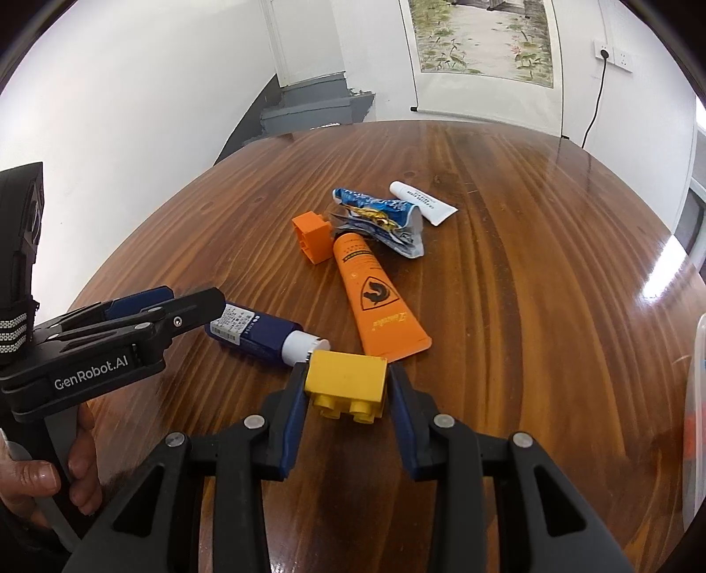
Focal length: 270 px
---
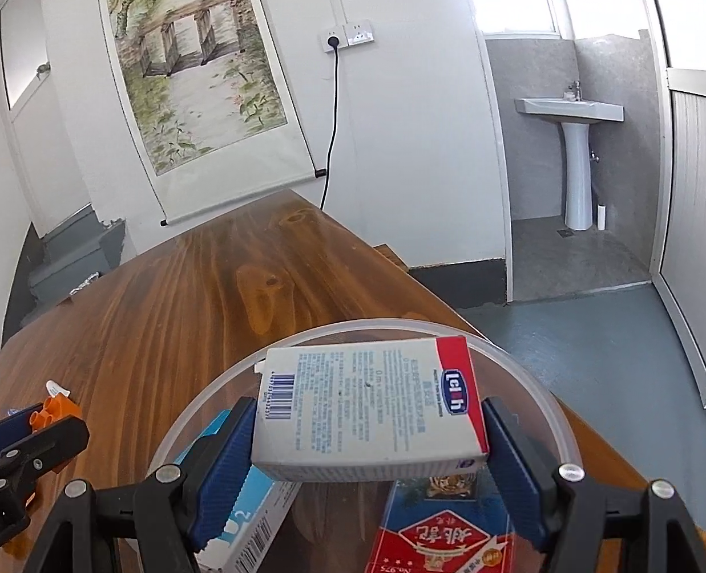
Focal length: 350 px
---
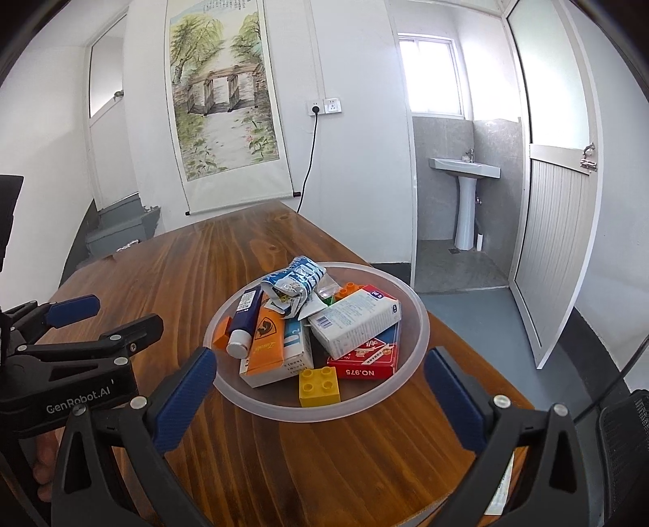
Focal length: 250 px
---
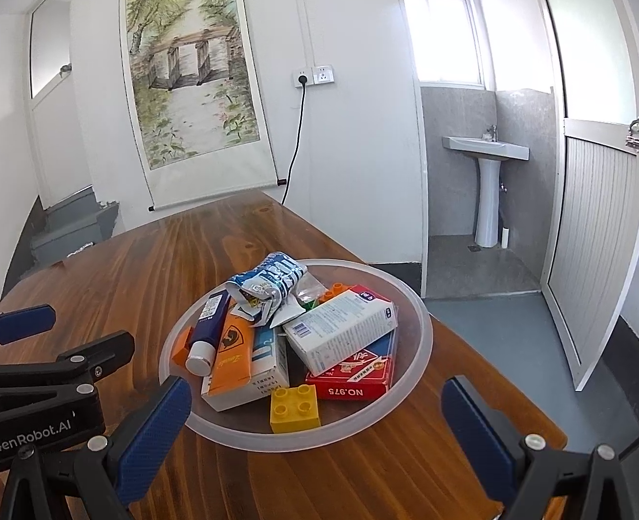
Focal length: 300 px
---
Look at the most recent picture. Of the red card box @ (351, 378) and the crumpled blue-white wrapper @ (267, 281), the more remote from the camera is the crumpled blue-white wrapper.
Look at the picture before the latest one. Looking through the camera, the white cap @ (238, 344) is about 20.8 cm away.
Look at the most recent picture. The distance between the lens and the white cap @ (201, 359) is 20.0 cm.
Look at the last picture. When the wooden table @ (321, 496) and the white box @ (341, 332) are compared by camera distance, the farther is the white box.
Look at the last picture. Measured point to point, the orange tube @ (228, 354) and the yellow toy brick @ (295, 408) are 6.1 cm apart.
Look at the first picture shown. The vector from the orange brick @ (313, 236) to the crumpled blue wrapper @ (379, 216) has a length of 5.2 cm.
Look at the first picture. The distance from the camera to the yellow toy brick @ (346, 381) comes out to 10.4 cm.
